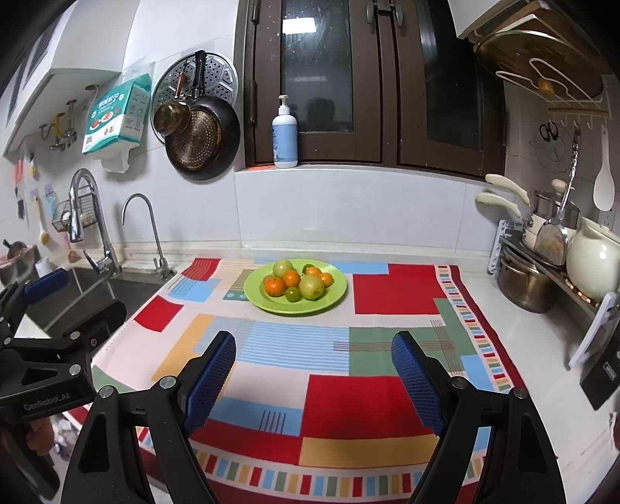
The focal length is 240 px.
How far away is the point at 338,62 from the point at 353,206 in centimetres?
40.6

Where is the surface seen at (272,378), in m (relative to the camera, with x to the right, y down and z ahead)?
(-0.057, 0.157, 0.307)

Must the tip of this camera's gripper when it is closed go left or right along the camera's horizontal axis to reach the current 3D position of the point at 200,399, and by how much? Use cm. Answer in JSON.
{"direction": "left", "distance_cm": 4.2}

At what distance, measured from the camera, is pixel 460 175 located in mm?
535

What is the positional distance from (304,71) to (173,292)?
2.140 feet

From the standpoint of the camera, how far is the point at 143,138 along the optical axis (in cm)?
50.2

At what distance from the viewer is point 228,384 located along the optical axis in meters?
0.292

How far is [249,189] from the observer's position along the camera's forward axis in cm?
56.2

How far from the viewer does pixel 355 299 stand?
0.480 metres

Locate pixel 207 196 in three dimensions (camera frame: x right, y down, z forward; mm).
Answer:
(-285, -189, 578)

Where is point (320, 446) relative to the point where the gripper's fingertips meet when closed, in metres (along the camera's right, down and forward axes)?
(0.007, 0.167, 0.085)

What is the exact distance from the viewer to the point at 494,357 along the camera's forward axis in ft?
0.985

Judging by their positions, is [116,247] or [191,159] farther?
[116,247]

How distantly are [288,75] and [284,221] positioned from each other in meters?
0.407

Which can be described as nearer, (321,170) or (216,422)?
(216,422)

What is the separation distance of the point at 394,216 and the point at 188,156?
0.536 metres

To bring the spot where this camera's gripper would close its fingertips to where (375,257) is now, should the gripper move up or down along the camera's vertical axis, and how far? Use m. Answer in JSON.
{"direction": "up", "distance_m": 0.059}

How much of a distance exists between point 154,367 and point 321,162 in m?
0.586

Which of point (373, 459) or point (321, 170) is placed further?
point (321, 170)

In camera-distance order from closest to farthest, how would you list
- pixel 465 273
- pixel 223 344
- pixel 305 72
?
pixel 223 344 < pixel 305 72 < pixel 465 273

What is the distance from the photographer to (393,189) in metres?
0.526

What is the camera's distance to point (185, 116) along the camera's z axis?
1.380 feet

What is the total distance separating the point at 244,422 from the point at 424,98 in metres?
0.765

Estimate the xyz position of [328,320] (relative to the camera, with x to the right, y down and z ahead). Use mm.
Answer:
(27, 98, 426)

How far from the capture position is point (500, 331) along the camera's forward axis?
0.356 m

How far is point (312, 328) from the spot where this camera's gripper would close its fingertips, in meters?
0.287

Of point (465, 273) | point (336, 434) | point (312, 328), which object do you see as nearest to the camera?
point (336, 434)
